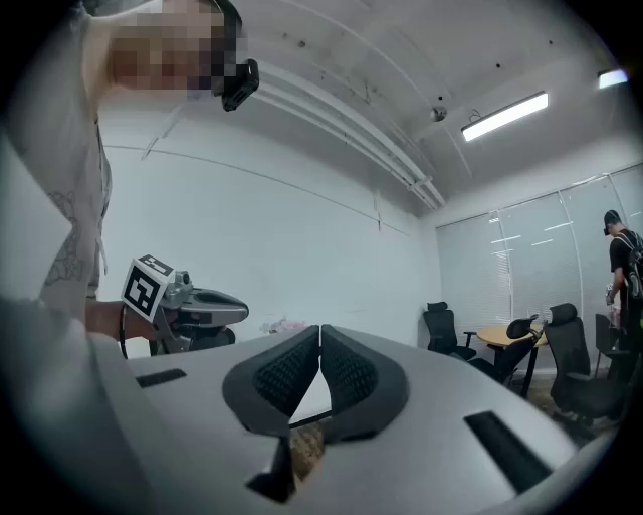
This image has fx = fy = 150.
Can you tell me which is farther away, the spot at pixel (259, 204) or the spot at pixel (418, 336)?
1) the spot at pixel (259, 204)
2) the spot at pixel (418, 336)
2)
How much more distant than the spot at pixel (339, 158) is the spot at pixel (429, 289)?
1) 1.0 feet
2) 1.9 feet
2)
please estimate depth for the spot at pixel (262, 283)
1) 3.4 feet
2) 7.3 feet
1)
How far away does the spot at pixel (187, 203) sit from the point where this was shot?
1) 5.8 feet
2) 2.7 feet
2)
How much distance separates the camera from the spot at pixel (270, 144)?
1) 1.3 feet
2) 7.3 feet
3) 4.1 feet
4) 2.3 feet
3)
